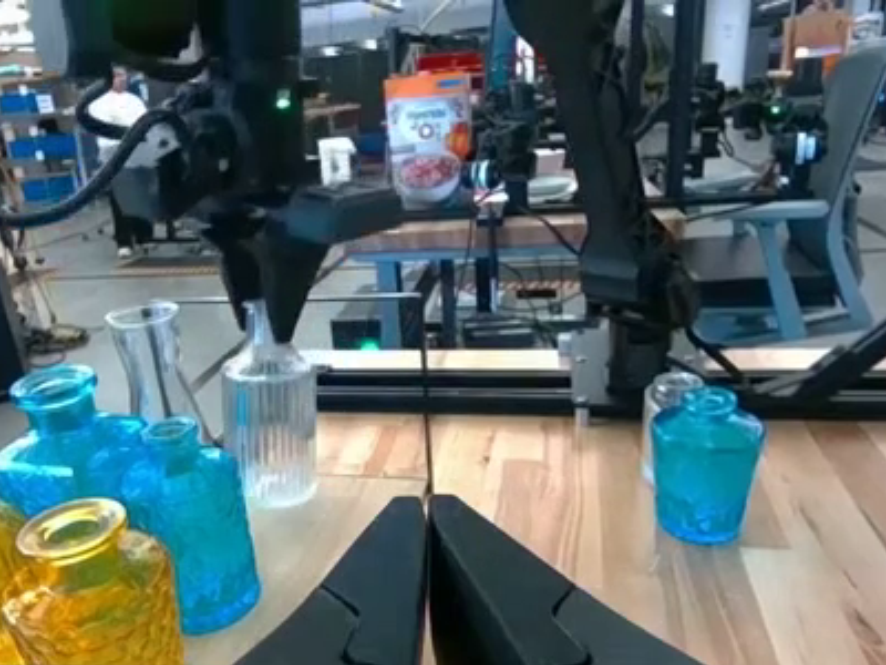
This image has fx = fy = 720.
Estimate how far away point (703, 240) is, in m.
2.254
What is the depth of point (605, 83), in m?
0.516
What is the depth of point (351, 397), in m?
0.747
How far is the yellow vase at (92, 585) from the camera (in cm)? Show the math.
Actual span ≈ 6.6 cm
Edges: (16, 585), (173, 585)
Span in the image = 173 - 16 = 157 px
Depth = focal length * actual span / span in the image = 720 * 6.6 / 157 = 30.3 cm
